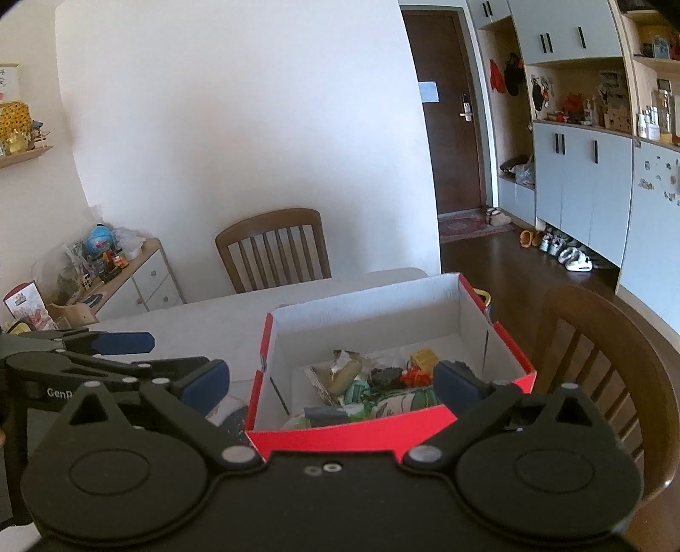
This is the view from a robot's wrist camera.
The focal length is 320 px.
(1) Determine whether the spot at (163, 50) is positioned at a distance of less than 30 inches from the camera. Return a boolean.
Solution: false
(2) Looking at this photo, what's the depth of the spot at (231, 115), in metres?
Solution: 1.125 metres
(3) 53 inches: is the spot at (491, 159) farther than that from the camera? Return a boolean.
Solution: true
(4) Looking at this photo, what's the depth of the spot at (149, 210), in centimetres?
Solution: 128.6 centimetres
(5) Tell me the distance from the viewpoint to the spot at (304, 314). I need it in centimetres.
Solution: 45.3 centimetres
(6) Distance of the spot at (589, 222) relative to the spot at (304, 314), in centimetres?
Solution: 213.0 centimetres
